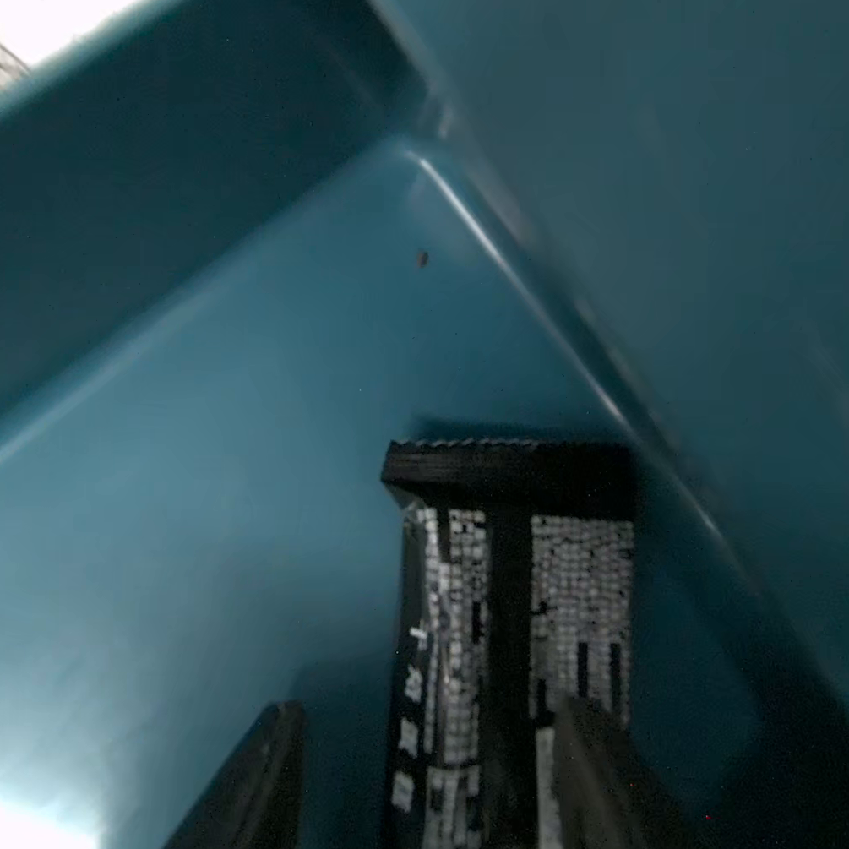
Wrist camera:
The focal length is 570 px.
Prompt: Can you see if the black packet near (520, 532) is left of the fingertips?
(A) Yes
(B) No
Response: B

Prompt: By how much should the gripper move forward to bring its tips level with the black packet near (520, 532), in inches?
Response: 0.7 inches

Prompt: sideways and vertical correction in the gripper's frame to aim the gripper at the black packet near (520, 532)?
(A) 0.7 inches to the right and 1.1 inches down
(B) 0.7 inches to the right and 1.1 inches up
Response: B

